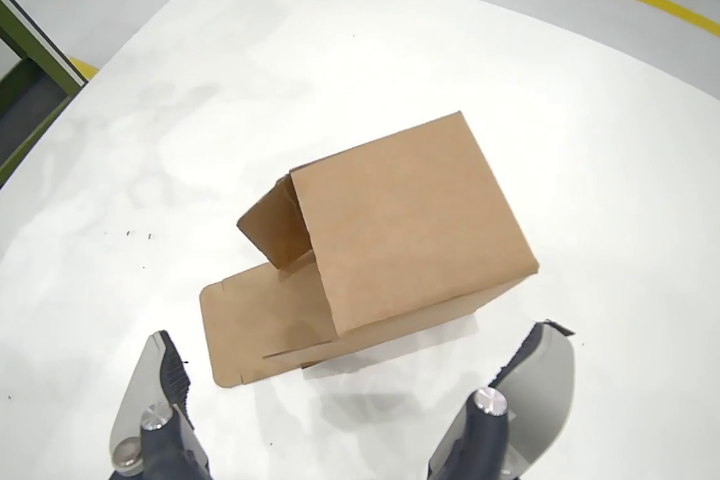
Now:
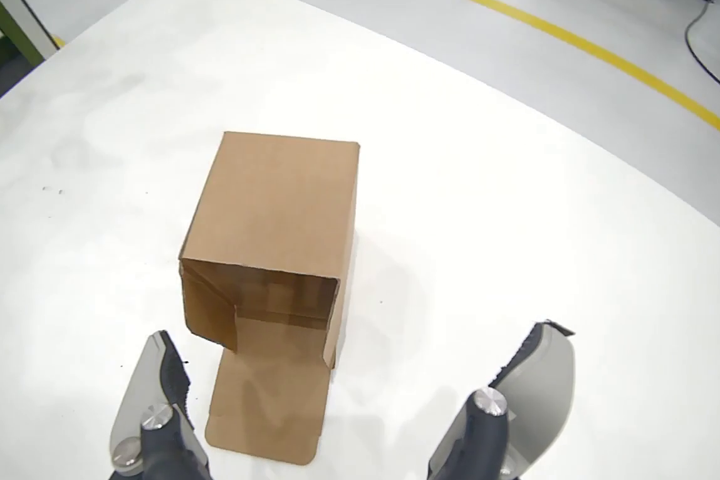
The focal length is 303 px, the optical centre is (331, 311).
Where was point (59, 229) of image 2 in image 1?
[156, 279]
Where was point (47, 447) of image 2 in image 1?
out of view
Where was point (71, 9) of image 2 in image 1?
[78, 24]
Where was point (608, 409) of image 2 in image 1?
out of view
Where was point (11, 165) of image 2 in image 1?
[81, 207]
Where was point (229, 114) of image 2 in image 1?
[329, 122]
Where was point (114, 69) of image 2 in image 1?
[176, 81]
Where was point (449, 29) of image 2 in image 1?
out of view
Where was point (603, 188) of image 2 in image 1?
out of view
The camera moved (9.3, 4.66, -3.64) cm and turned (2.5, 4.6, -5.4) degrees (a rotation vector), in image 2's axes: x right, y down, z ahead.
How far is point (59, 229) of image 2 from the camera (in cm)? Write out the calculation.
Match in image 1: (156, 279)
Lens distortion: too large to triangulate
Estimated depth ~ 27.2 cm
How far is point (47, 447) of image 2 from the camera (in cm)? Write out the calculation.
Match in image 1: out of view, so can't triangulate
Estimated depth ~ 21.7 cm
